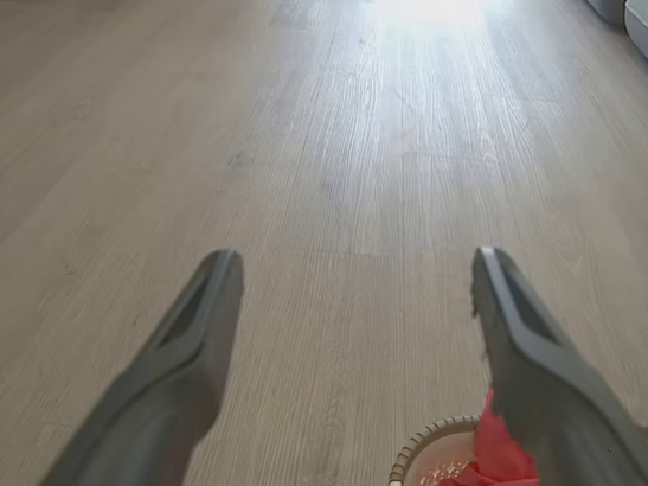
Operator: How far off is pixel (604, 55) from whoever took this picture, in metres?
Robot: 1.516 m.
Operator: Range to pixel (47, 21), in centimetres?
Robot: 149.2 cm.
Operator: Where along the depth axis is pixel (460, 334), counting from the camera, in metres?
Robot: 0.728 m.
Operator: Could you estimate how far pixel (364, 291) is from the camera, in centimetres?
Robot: 78.2 cm.
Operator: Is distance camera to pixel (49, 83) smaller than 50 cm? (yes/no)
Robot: No.
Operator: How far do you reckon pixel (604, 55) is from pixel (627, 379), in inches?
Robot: 45.7 in.
